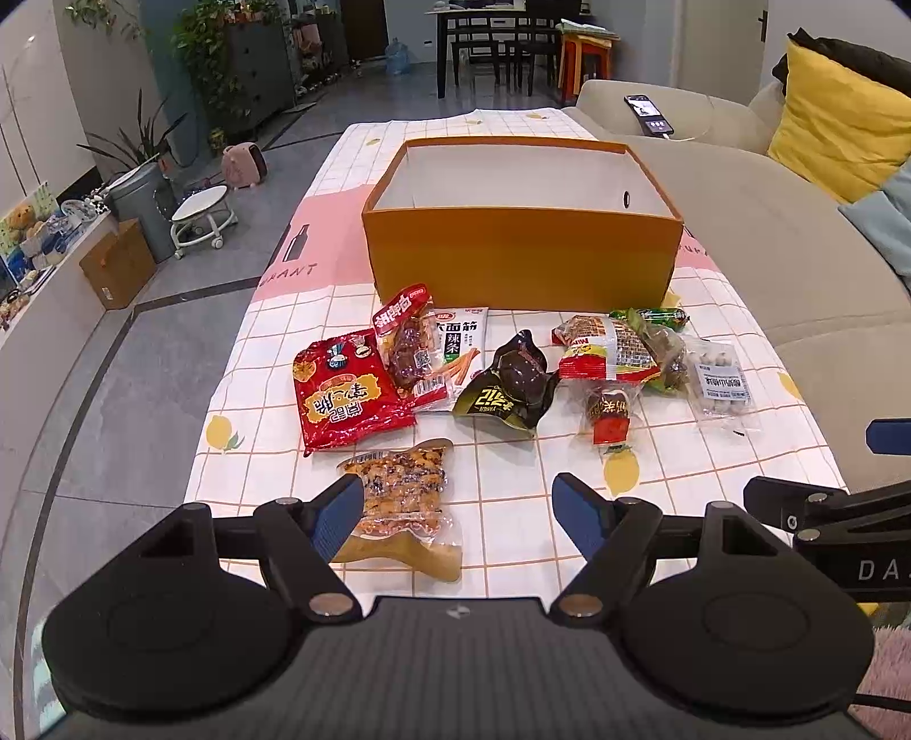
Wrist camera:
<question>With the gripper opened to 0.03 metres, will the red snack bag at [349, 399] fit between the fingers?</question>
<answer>No</answer>
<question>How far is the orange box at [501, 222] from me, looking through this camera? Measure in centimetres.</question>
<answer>34.4 centimetres</answer>
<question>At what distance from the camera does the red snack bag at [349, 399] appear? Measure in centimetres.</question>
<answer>32.8 centimetres</answer>
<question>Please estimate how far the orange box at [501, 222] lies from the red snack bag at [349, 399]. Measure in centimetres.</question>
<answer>19.4 centimetres</answer>
